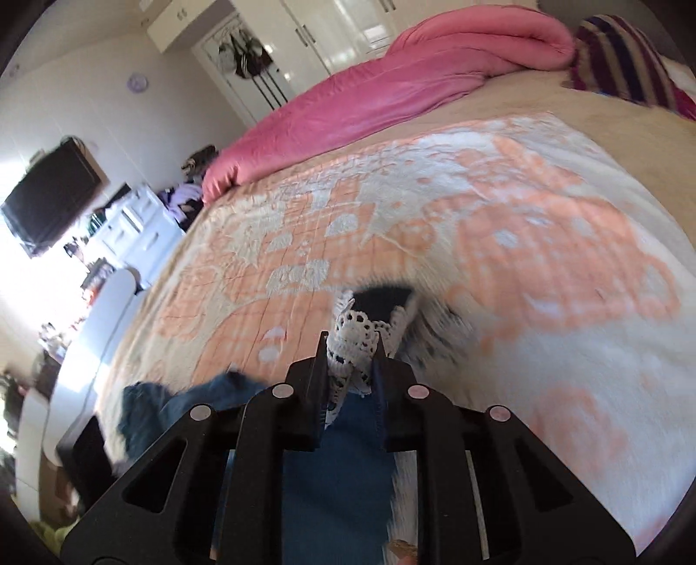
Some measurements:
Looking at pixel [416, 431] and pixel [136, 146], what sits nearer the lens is pixel [416, 431].
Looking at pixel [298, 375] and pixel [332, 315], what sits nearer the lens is pixel [298, 375].
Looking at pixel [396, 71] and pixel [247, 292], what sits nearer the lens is pixel [247, 292].
